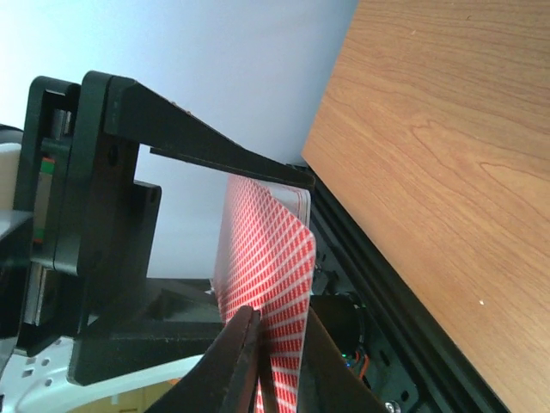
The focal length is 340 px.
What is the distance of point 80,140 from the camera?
0.108 metres

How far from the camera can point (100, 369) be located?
12.3 cm

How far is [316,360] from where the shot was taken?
0.196 ft

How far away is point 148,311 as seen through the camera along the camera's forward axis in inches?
5.61

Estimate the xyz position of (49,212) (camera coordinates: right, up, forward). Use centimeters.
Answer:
(-7.6, -0.2, 11.1)

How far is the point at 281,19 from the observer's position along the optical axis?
45.5 cm

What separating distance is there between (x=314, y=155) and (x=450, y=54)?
0.765 ft

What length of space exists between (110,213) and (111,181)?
0.013m

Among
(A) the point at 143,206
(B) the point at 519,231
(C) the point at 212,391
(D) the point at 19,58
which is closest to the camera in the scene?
(C) the point at 212,391

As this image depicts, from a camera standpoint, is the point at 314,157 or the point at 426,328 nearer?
the point at 426,328

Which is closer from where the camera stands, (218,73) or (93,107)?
(93,107)

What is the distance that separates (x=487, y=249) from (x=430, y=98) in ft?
0.474

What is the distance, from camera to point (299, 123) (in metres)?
0.549

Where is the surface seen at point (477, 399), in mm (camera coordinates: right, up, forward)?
(149, -143, 246)

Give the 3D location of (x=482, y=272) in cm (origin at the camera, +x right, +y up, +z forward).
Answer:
(15.0, -4.8, 24.2)

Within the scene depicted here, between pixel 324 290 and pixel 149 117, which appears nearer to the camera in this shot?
pixel 149 117

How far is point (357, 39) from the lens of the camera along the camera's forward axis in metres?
0.424

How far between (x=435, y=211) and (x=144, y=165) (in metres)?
0.412

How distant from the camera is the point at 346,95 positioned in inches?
17.03

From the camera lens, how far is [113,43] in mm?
416

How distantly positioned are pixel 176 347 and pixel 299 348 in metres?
0.081

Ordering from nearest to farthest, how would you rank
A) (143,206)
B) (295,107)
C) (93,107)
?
(93,107)
(143,206)
(295,107)

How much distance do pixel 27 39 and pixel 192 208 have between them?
0.314m
